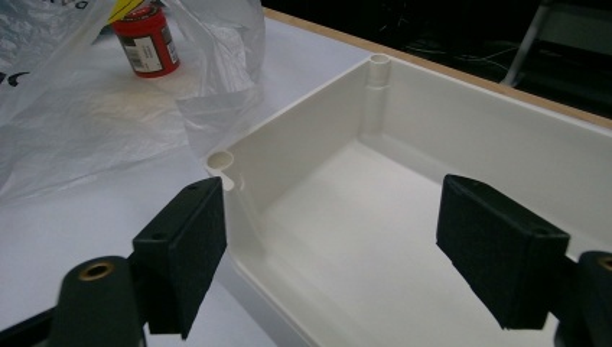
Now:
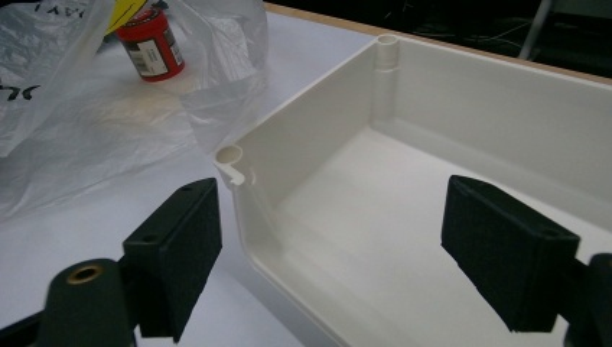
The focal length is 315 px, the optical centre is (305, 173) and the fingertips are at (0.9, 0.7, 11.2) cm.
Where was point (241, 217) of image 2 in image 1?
[228, 221]
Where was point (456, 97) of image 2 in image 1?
[441, 119]
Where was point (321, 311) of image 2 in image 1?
[299, 317]
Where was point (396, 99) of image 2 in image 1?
[384, 115]
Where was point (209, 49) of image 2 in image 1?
[209, 58]
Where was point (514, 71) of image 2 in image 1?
[496, 100]
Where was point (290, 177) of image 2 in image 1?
[278, 184]
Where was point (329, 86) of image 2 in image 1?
[321, 99]
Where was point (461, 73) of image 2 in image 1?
[446, 96]
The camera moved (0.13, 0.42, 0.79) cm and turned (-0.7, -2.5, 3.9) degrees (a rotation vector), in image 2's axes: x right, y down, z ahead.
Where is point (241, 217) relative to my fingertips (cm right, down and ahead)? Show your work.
Same point in image 1: (228, 221)
Lens distortion: small
With the camera's turn undone = (228, 221) rotated by (0.7, 2.5, -3.9) degrees = (246, 221)
Parallax in x = 246 - 241 = 5 px, too small to triangulate
Depth by eye ≈ 18.9 cm
Right of the camera = (x - centre x) * depth / focal length = (241 - 305) * 18.9 / 315 = -3.8 cm
Down from the camera = (y - centre y) * depth / focal length = (217 - 173) * 18.9 / 315 = 2.6 cm
From the fingertips = (right, down, depth) - fingertips = (-3.8, 2.6, 18.9) - (0.9, 0.7, 11.2) = (-4.7, 1.9, 7.7) cm
Would closing now pinch that exact spot? no
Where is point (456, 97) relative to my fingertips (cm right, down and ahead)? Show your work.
Same point in image 1: (441, 119)
Lens distortion: small
With the camera's turn undone = (441, 119) rotated by (0.7, 2.5, -3.9) degrees = (454, 104)
Parallax in y = 104 - 97 = 7 px, too small to triangulate
Depth by eye ≈ 26.0 cm
Right of the camera = (x - centre x) * depth / focal length = (456 - 305) * 26.0 / 315 = 12.5 cm
Down from the camera = (y - centre y) * depth / focal length = (97 - 173) * 26.0 / 315 = -6.3 cm
From the fingertips = (right, down, depth) - fingertips = (12.5, -6.3, 26.0) - (0.9, 0.7, 11.2) = (11.6, -7.0, 14.8) cm
Would closing now pinch that exact spot? no
